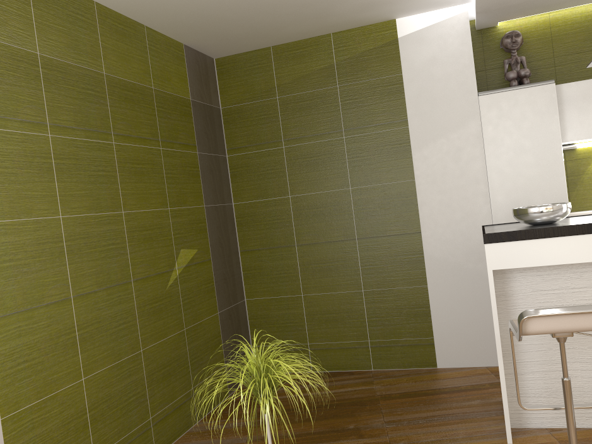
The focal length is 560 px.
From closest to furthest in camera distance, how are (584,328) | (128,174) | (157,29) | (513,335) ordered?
(584,328) → (513,335) → (128,174) → (157,29)

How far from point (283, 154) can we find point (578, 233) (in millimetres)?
2504

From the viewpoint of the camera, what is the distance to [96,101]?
10.6 feet

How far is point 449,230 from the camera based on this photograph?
430cm

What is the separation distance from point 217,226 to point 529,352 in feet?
8.19

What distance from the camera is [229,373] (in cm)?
443

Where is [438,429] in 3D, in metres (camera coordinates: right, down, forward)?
(0.84, 1.22, 3.27)

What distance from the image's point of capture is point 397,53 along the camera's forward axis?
4.34 meters

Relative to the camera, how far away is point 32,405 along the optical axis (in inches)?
101

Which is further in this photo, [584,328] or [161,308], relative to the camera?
[161,308]

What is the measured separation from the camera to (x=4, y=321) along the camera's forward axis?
2461 mm

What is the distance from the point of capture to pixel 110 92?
11.0 feet

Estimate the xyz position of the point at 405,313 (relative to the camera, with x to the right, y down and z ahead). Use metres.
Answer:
(0.87, 0.73, 4.45)

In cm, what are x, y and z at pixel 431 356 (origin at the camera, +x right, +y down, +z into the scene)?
(107, 106, 440)

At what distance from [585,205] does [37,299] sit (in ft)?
13.0

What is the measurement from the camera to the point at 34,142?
2.75 meters

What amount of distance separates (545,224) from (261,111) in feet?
8.30

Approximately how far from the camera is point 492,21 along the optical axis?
14.4 ft

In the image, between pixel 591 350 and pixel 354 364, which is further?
pixel 354 364

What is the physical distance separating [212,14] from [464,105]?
196 centimetres

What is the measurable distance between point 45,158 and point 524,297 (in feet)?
8.66

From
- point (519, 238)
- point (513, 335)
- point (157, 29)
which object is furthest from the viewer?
point (157, 29)

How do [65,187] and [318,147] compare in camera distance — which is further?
[318,147]
